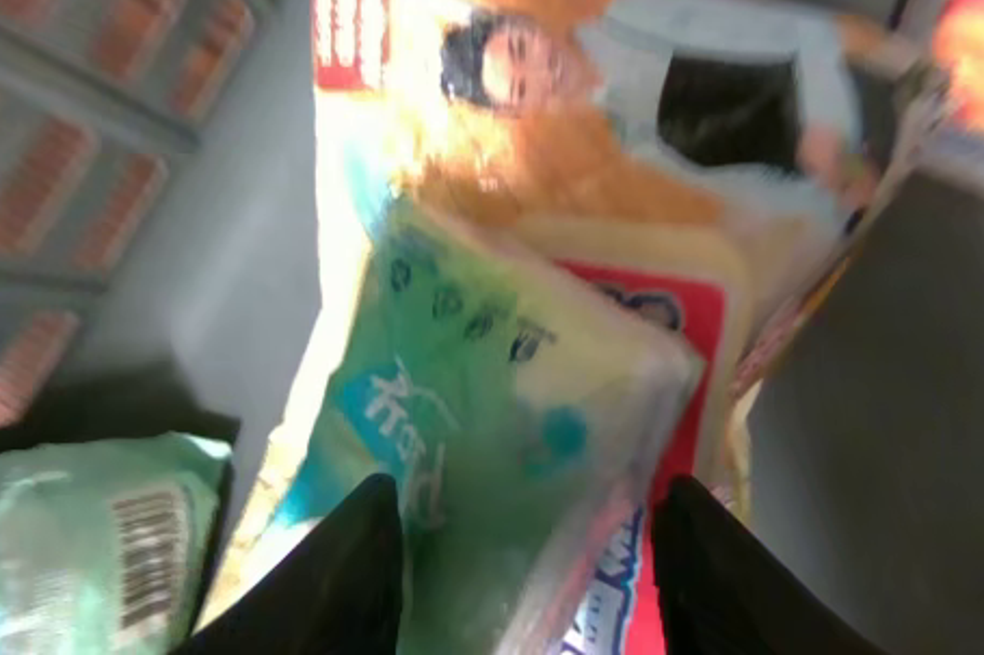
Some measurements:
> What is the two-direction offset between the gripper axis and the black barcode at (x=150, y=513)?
Left by 72mm and down by 32mm
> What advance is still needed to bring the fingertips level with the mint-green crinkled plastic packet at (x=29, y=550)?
Approximately 13mm
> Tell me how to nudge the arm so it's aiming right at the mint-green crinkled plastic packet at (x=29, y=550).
Left by 82mm and down by 22mm
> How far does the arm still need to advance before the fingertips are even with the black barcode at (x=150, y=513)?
Approximately 31mm
